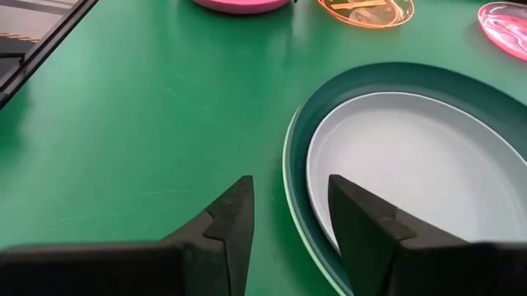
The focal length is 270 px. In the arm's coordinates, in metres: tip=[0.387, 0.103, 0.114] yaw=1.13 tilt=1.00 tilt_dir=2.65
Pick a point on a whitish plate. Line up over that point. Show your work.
Whitish plate: pixel (412, 160)
Going straight down, the gripper lands at: (266, 262)
Offset right in the image ≈ 0.130 m
Offset up in the image ≈ 0.087 m
Image right, in the arm's axes = (cos(yaw), sin(yaw)) = (cos(1.13), sin(1.13)) = (0.427, 0.904)
Image up, in the arm's axes = (-sin(yaw), cos(yaw)) = (-0.904, 0.427)
Move = offset right × image right + offset up × image up = 0.130 × (0.427, 0.904) + 0.087 × (-0.904, 0.427) = (-0.023, 0.155) m
Goal = tip + move = (0.387, 0.103) + (-0.023, 0.155) = (0.364, 0.258) m
Distance to move = √((-0.023)² + 0.155²) = 0.157 m
Lined up already (within 0.02 m)? 0.157 ≥ 0.02, so no
